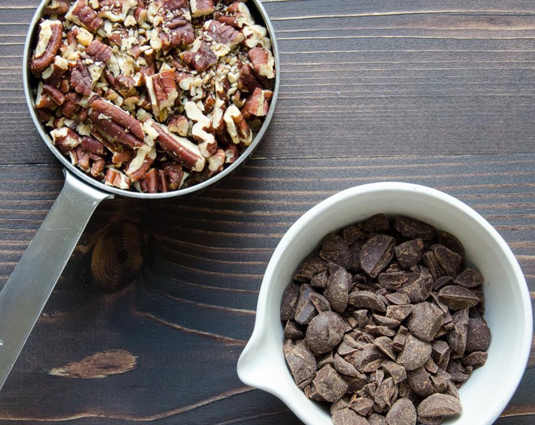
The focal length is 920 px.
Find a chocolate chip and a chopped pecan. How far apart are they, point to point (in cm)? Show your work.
Chocolate chip: pixel (300, 362), depth ≈ 28.7 cm
Chopped pecan: pixel (176, 146), depth ≈ 29.8 cm
Gap across the image ≈ 7.9 cm
Depth gap = 29.8 - 28.7 = 1.1 cm
Straight-line distance = sqrt(gap across the image^2 + depth gap^2) = sqrt(7.9^2 + 1.1^2) = 8.0 cm
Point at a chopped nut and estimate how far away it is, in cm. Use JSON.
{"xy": [46, 45], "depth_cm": 29.8}
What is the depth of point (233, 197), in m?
0.328
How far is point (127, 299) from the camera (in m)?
0.329
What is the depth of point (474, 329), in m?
0.291
